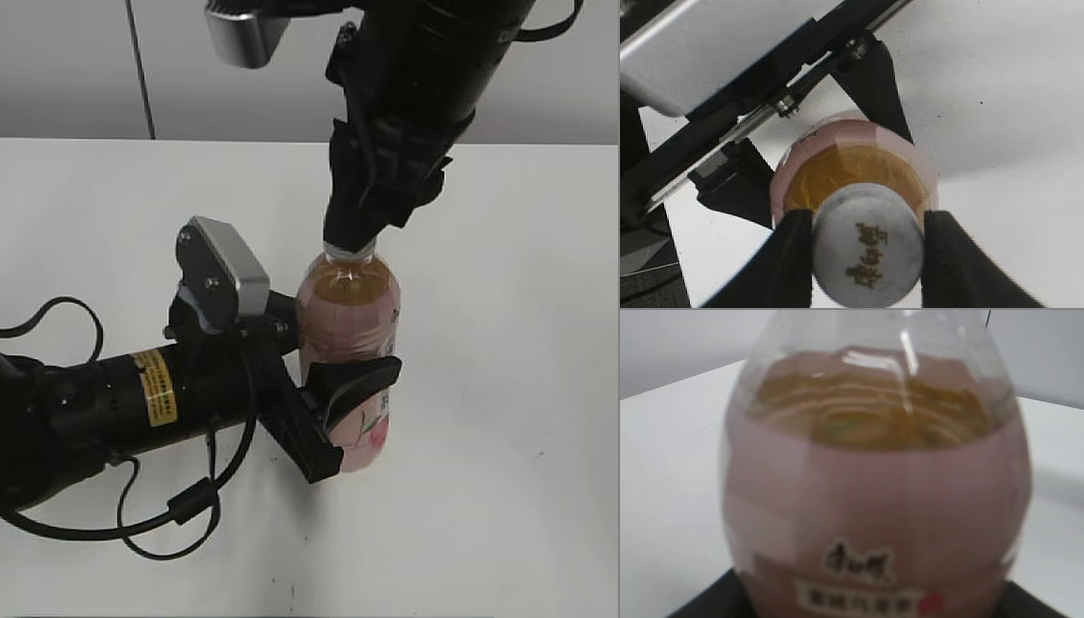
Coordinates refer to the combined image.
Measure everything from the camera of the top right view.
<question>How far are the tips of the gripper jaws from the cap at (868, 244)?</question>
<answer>About 1.4 cm straight-line.</answer>
